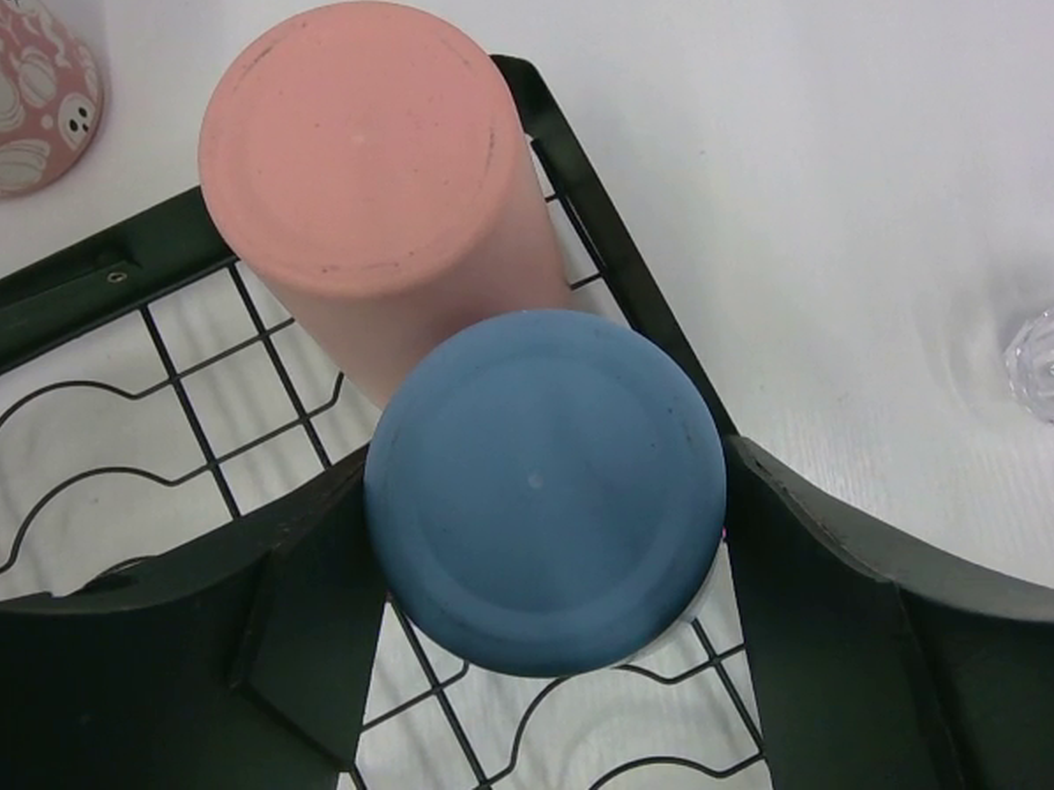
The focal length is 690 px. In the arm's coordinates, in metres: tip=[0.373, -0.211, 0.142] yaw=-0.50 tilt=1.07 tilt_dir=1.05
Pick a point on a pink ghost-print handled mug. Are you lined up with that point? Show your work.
Pink ghost-print handled mug: at (43, 94)
Going straight down, the gripper lands at: (559, 456)
Error right in the image ≈ -0.191 m
Error up in the image ≈ 0.139 m
Image right, in the arm's axes = (cos(yaw), sin(yaw)) = (cos(-0.50), sin(-0.50)) = (0.878, -0.479)
Image up, in the arm's axes = (-sin(yaw), cos(yaw)) = (0.479, 0.878)
Move = error right * image right + error up * image up = -0.191 * (0.878, -0.479) + 0.139 * (0.479, 0.878) = (-0.101, 0.214) m
Target = tip + move = (0.373, -0.211) + (-0.101, 0.214) = (0.272, 0.003) m
Distance to move = sqrt((-0.101)^2 + 0.214^2) = 0.237 m
Lined up (within 0.02 m)? 0.237 >= 0.02, so no
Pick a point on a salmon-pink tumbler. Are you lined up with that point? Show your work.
Salmon-pink tumbler: at (372, 186)
Going straight down, the gripper lands at: (559, 456)
Error right in the image ≈ -0.034 m
Error up in the image ≈ 0.045 m
Image right, in the arm's axes = (cos(yaw), sin(yaw)) = (cos(-0.50), sin(-0.50)) = (0.878, -0.479)
Image up, in the arm's axes = (-sin(yaw), cos(yaw)) = (0.479, 0.878)
Move = error right * image right + error up * image up = -0.034 * (0.878, -0.479) + 0.045 * (0.479, 0.878) = (-0.008, 0.056) m
Target = tip + move = (0.373, -0.211) + (-0.008, 0.056) = (0.365, -0.155) m
Distance to move = sqrt((-0.008)^2 + 0.056^2) = 0.057 m
Lined up (within 0.02 m)? 0.057 >= 0.02, so no
